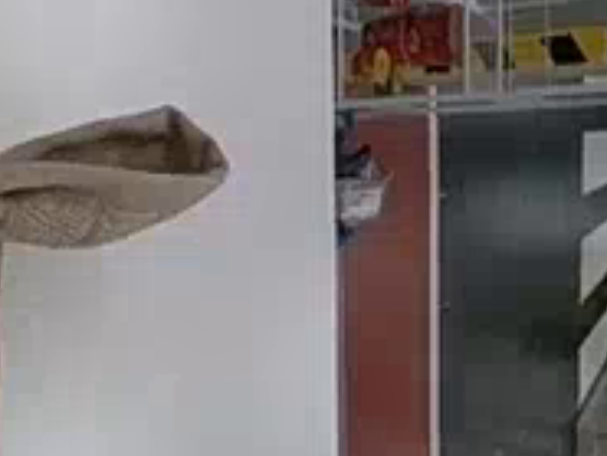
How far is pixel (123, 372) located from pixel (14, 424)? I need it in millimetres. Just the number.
76
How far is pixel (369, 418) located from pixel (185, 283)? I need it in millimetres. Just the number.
2538
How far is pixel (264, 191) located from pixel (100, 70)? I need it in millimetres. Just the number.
180
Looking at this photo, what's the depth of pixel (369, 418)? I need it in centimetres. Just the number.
286.2
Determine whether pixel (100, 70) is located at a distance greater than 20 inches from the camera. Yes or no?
No
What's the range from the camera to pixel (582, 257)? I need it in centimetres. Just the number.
653.5
